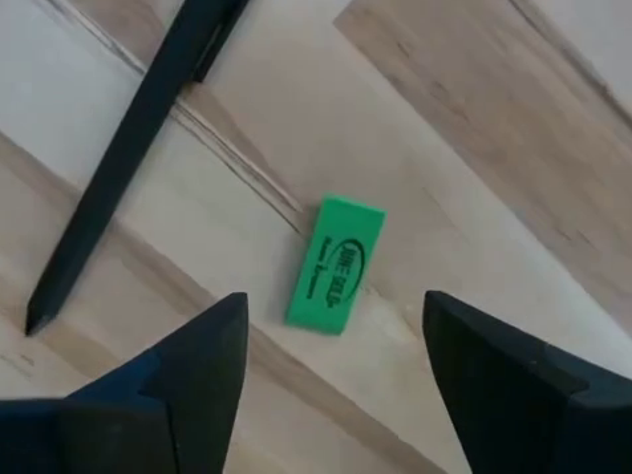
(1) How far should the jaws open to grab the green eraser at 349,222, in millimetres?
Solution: It's about 20mm across.
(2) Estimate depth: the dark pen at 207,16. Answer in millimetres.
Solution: 115mm.
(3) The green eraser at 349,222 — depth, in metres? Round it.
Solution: 0.13m from the camera.
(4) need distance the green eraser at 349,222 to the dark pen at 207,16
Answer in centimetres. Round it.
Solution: About 7cm, straight-line.
